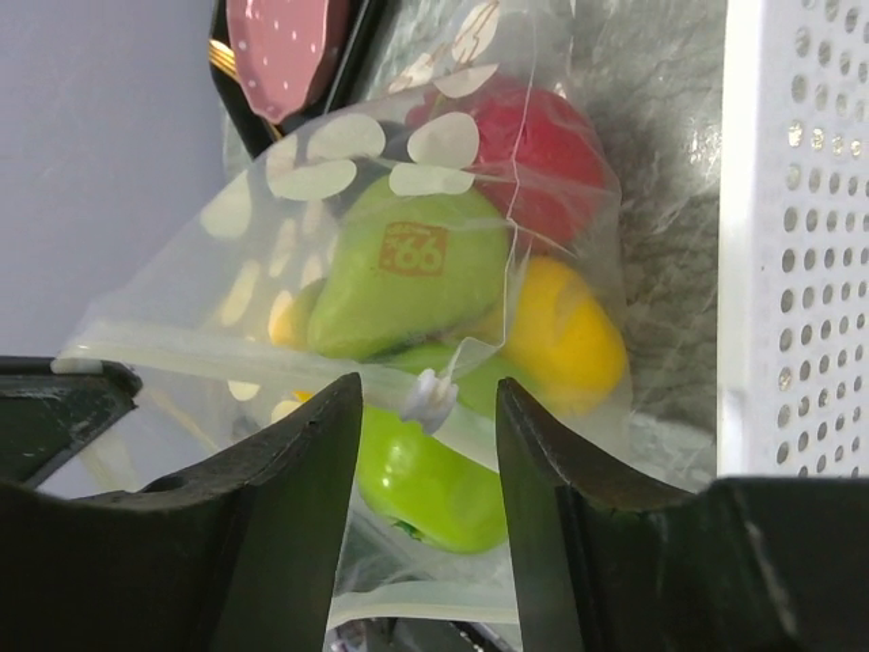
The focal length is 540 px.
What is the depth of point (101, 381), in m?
0.15
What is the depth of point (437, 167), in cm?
21.1
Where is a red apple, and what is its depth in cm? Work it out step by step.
Location: (557, 166)
Opposite edges: (471, 94), (590, 220)
Span in the image = sqrt((590 - 471)^2 + (220 - 94)^2) = 173 px
True span: about 7.5 cm
Distance = focal length * true span / span in the image = 540 * 7.5 / 173 = 23.4 cm
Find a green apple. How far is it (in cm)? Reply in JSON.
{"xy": [444, 499], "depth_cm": 20.1}
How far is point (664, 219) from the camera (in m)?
0.24
